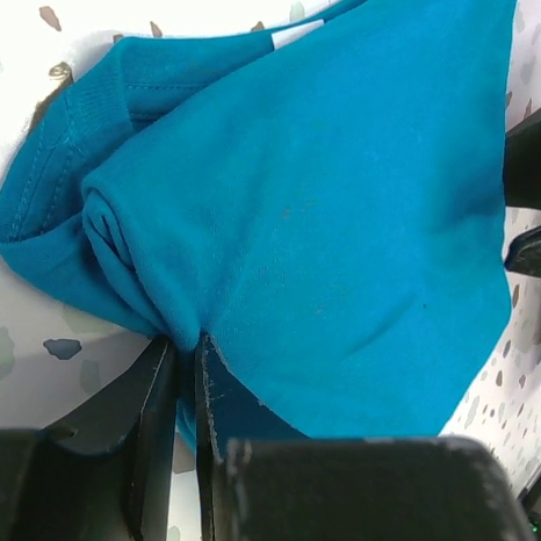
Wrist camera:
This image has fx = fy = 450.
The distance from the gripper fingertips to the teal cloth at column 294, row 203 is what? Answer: Approx. 2.4 inches
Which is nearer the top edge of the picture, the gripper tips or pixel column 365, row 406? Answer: The gripper tips
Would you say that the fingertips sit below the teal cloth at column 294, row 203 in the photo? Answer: Yes
